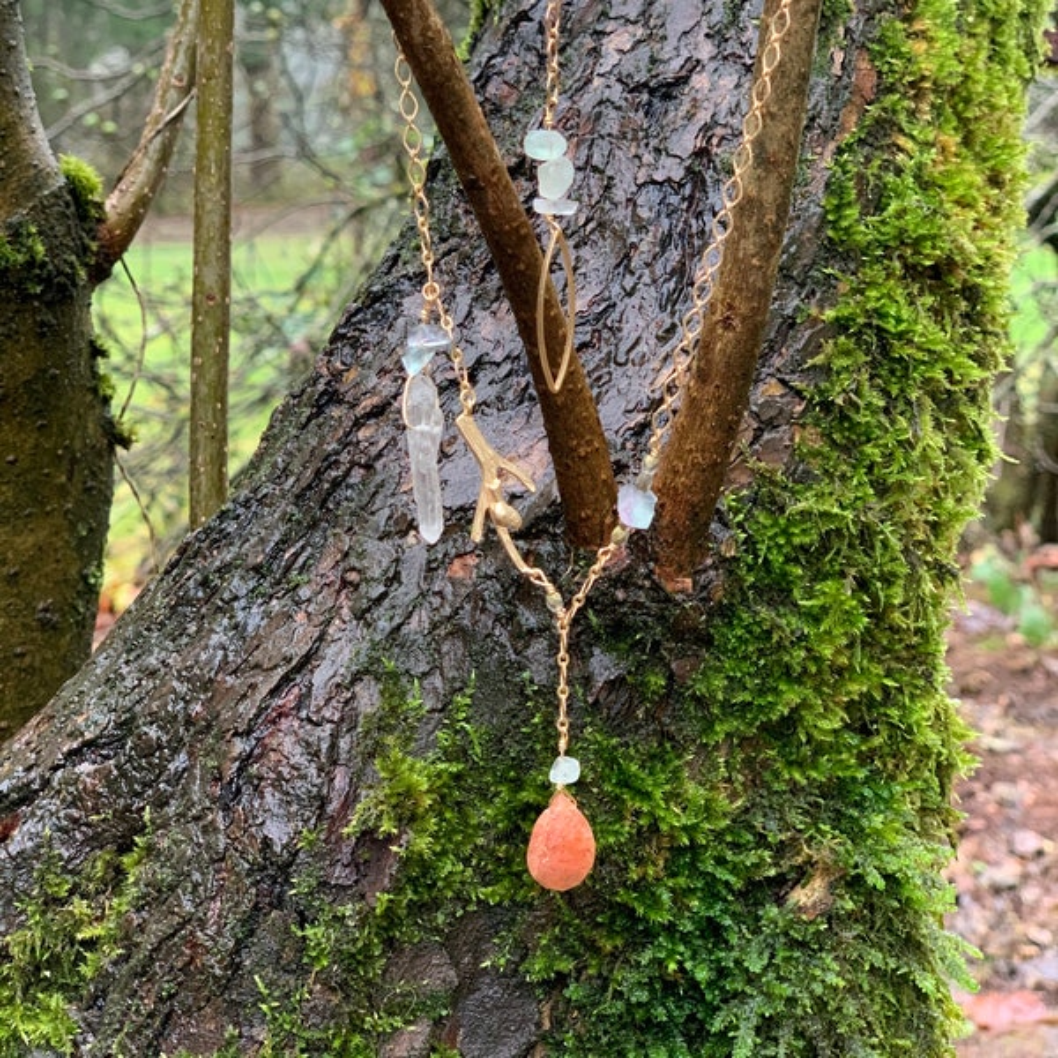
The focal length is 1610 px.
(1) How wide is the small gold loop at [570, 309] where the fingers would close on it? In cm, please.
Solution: 0.7 centimetres
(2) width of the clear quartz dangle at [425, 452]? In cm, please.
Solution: 0.6 centimetres
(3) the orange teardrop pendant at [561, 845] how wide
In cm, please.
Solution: 1.2 centimetres
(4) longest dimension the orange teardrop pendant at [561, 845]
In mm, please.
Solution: 20 millimetres
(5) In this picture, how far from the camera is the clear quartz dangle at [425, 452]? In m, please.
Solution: 0.317 metres
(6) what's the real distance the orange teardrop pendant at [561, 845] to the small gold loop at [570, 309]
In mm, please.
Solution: 104 millimetres
